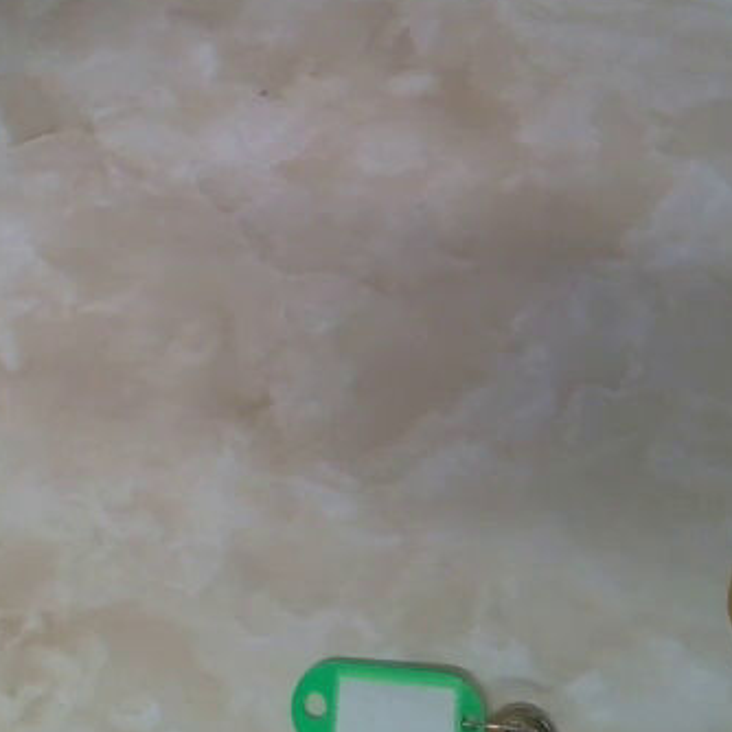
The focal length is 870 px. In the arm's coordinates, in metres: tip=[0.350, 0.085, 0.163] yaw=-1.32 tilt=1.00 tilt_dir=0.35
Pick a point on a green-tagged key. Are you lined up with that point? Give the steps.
Green-tagged key: pixel (351, 706)
Spot straight below the gripper: (394, 676)
Error right in the image ~ -0.011 m
Error up in the image ~ -0.006 m
Image right, in the arm's axes = (cos(yaw), sin(yaw)) = (cos(-1.32), sin(-1.32)) = (0.248, -0.969)
Image up, in the arm's axes = (-sin(yaw), cos(yaw)) = (0.969, 0.248)
Move = error right * image right + error up * image up = -0.011 * (0.248, -0.969) + (-0.006) * (0.969, 0.248) = (-0.009, 0.009) m
New position = tip + move = (0.350, 0.085) + (-0.009, 0.009) = (0.341, 0.094) m
Distance to move = sqrt((-0.009)**2 + 0.009**2) = 0.013 m
Lined up (within 0.02 m)? 0.013 < 0.02, so yes
